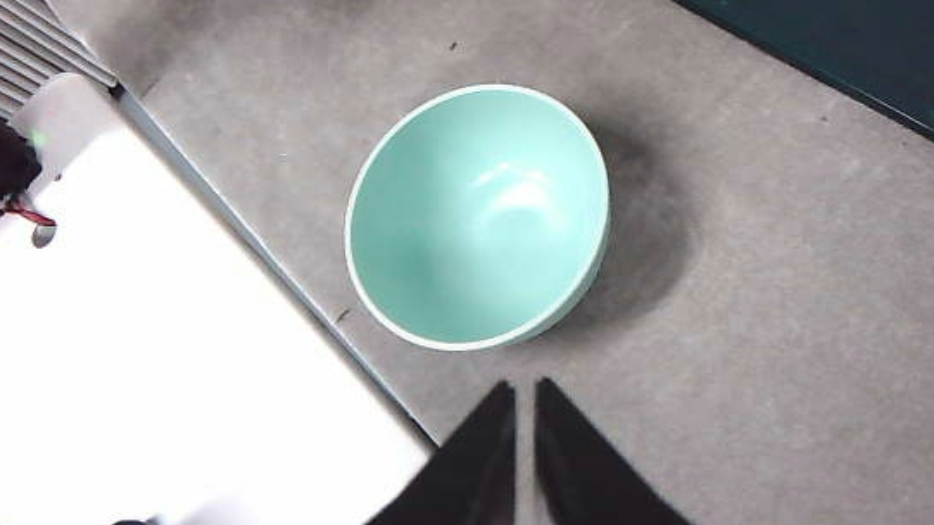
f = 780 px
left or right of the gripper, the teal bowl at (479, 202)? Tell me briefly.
That's left.
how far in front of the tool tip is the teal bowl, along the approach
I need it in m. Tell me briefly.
Roughly 0.261 m ahead of the tips.
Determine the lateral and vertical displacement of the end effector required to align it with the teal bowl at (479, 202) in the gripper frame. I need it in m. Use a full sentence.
It's 0.022 m to the left and 0.061 m down in the gripper's frame.
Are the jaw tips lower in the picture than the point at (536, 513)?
No.
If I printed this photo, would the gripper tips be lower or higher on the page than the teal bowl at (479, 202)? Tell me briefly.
In the photo, the gripper tips appear lower than the teal bowl at (479, 202).
